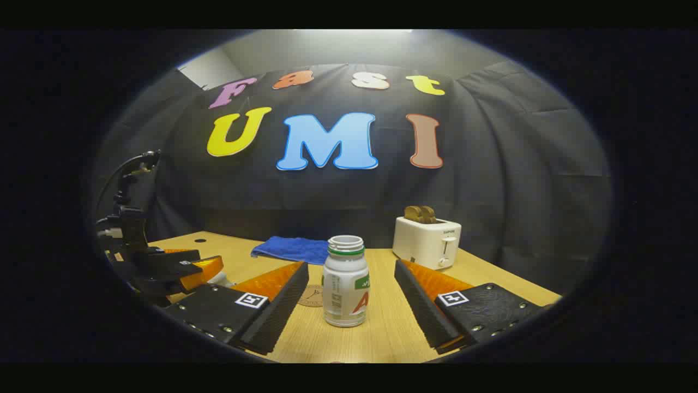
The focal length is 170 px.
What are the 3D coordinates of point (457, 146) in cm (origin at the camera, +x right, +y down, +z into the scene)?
(44.7, -29.6, 51.6)

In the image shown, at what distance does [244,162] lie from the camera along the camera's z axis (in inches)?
20.58

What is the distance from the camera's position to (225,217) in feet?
1.815

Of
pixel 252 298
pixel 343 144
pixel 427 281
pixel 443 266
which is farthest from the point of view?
pixel 343 144

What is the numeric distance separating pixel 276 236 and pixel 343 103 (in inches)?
24.64

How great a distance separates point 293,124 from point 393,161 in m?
0.392

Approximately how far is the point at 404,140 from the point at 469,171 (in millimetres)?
313

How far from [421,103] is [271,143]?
0.636 m

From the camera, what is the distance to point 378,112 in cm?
49.7

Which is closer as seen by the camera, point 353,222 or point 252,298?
point 252,298

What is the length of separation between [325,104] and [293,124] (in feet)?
0.490

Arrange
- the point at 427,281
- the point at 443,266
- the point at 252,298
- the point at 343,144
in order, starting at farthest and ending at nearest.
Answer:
1. the point at 343,144
2. the point at 443,266
3. the point at 427,281
4. the point at 252,298

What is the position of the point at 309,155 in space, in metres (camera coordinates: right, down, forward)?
(-0.136, -0.210, 0.525)

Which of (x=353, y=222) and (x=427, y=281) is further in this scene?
(x=353, y=222)

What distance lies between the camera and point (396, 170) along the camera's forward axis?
0.532m

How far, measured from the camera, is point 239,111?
44.3 cm

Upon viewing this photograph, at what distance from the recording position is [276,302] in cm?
7.0

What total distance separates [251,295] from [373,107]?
0.664 m

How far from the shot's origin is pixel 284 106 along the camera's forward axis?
486 millimetres

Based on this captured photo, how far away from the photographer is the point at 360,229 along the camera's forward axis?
575 millimetres

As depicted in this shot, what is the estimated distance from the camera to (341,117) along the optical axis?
1.639ft

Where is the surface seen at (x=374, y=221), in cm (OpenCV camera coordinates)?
(8.8, 4.6, 56.8)

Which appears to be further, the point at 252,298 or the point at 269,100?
the point at 269,100
